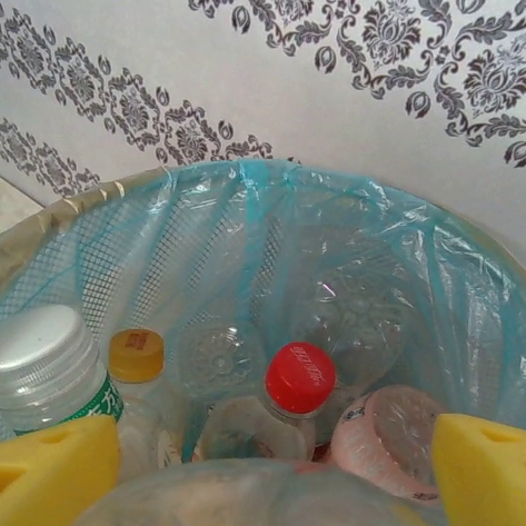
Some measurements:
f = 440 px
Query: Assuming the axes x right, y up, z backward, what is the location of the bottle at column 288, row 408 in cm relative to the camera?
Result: (0.7, -6.2, -19.7)
